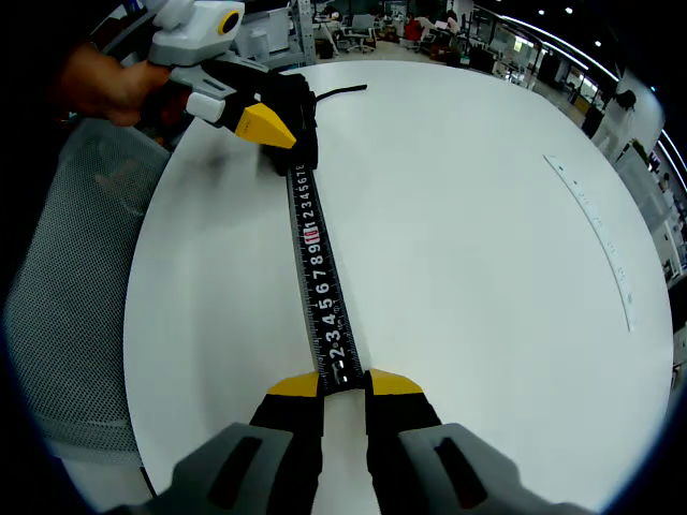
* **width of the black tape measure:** 23 millimeters
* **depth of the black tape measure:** 116 millimeters
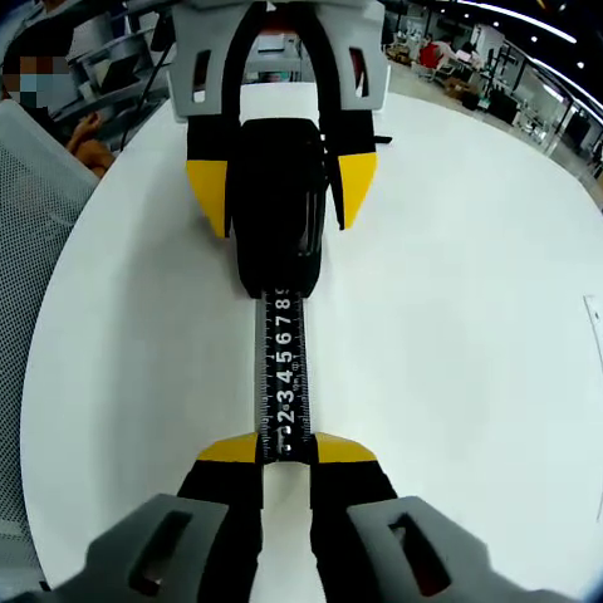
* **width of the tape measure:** 22 millimeters
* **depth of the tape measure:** 117 millimeters
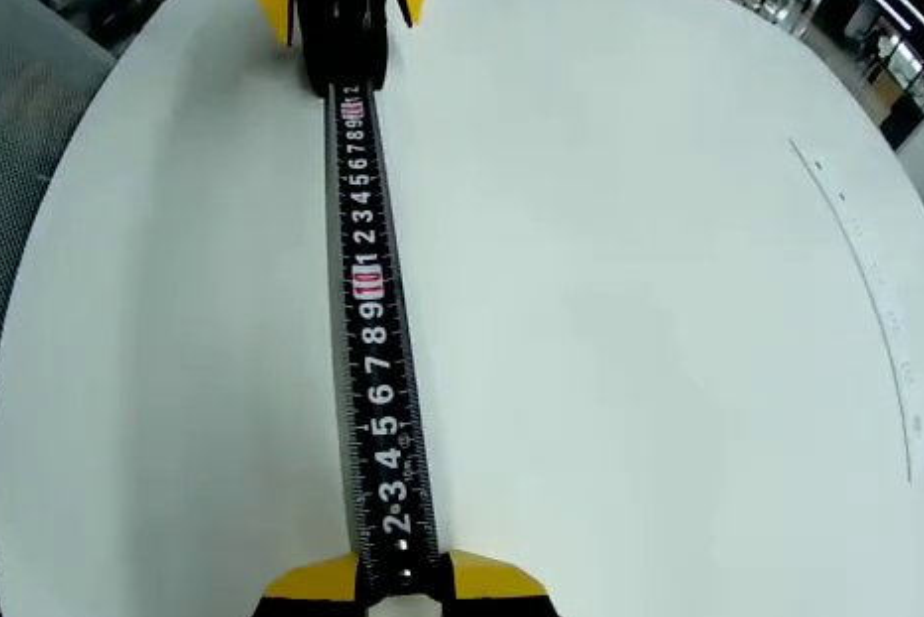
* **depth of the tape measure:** 122 millimeters
